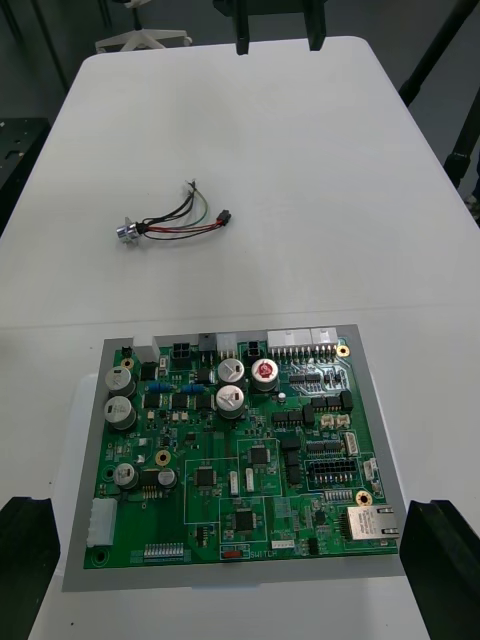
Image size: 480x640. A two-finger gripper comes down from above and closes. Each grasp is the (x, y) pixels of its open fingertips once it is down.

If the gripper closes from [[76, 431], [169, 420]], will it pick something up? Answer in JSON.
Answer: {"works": true}

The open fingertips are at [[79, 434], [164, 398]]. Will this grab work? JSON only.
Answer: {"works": true}

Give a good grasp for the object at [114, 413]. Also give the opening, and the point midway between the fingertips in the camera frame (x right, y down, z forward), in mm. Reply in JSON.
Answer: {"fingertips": [[76, 435], [167, 397]], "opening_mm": 64, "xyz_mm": [-75, 63, 262]}

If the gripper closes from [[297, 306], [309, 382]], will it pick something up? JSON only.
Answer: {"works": true}

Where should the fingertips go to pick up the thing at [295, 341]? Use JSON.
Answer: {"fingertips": [[297, 319], [306, 367]]}

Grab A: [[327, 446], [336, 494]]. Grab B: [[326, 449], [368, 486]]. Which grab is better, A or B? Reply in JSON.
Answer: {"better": "A", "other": "slips"}

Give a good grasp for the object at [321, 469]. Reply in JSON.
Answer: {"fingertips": [[326, 445], [336, 494]]}

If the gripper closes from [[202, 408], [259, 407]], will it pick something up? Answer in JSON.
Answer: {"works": true}

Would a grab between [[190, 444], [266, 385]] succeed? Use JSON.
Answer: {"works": false, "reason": "blocked"}

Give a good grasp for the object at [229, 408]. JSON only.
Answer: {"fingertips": [[183, 404], [279, 410]]}

